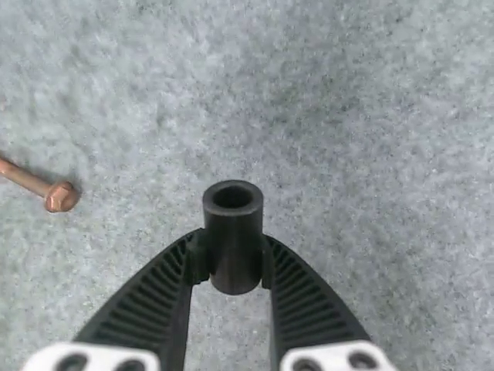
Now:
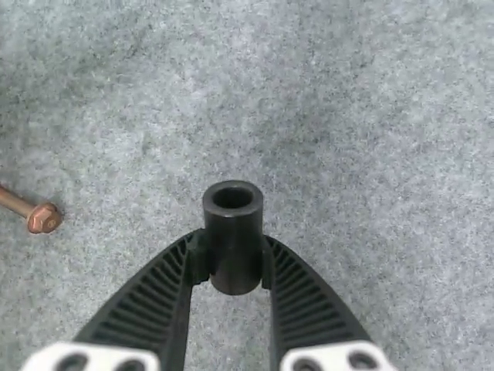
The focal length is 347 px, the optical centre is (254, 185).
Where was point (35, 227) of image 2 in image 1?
[53, 206]
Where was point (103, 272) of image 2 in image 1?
[125, 249]
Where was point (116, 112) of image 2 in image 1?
[126, 80]
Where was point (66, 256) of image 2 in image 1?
[87, 234]
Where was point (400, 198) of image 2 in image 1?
[434, 170]
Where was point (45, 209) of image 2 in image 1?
[61, 188]
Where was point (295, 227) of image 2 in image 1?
[321, 202]
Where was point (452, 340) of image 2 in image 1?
[481, 314]
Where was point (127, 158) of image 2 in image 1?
[142, 131]
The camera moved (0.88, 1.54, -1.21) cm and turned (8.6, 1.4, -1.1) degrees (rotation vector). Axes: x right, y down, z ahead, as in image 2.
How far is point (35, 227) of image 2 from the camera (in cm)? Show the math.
Match in image 1: (53, 206)
Lens distortion: small
With the camera's turn undone = (53, 206) rotated by (-8.6, -1.4, 1.1) degrees = (36, 256)
Shift in y = 256 − 227 = 29 px
Pixels from centre = 256 − 185 = 71 px
Depth = (focal length × move down − pixels from centre × move ahead) / shift = (347 × 1.54 − 71 × (-1.21)) / 29 = (534.38 − (-85.91)) / 29 = 620.29 / 29 = 21.4 cm
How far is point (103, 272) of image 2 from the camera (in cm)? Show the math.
Match in image 1: (125, 249)
Lens distortion: small
With the camera's turn undone = (125, 249) rotated by (-8.6, -1.4, 1.1) degrees = (108, 303)
Shift in y = 303 − 272 = 31 px
Pixels from centre = 303 − 185 = 118 px
Depth = (focal length × move down − pixels from centre × move ahead) / shift = (347 × 1.54 − 118 × (-1.21)) / 31 = (534.38 − (-142.78)) / 31 = 677.16 / 31 = 21.8 cm
